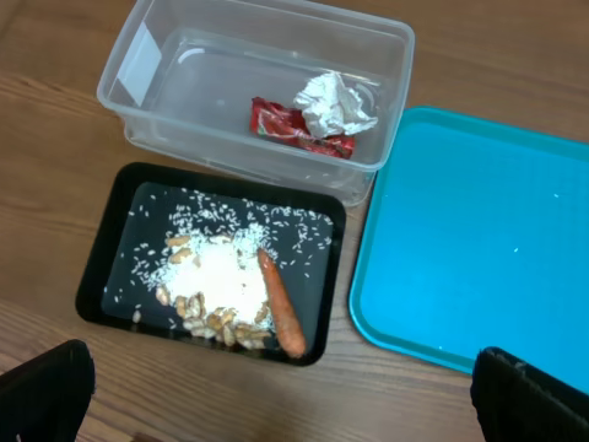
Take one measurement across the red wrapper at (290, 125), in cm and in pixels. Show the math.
Actual size: about 13.4 cm
Opposite edges: (252, 113), (354, 147)
Apparent size = sqrt((354 - 252)^2 + (147 - 113)^2) = 108 px
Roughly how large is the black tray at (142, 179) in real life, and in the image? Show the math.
Actual size: about 27.7 cm
Opposite edges: (95, 240), (334, 284)
Apparent size = sqrt((334 - 95)^2 + (284 - 240)^2) = 243 px
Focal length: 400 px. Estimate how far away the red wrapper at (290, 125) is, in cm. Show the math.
Distance from the camera = focal length * actual size / apparent size = 400 * 13.4 / 108 = 49.6 cm
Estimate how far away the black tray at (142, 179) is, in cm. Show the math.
Distance from the camera = focal length * actual size / apparent size = 400 * 27.7 / 243 = 45.6 cm
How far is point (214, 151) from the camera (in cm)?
44.6
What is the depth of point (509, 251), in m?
0.47
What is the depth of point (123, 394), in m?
0.43
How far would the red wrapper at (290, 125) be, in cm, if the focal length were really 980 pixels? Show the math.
Distance from the camera = focal length * actual size / apparent size = 980 * 13.4 / 108 = 121.6 cm
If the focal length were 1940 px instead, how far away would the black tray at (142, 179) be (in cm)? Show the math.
Distance from the camera = focal length * actual size / apparent size = 1940 * 27.7 / 243 = 221.1 cm
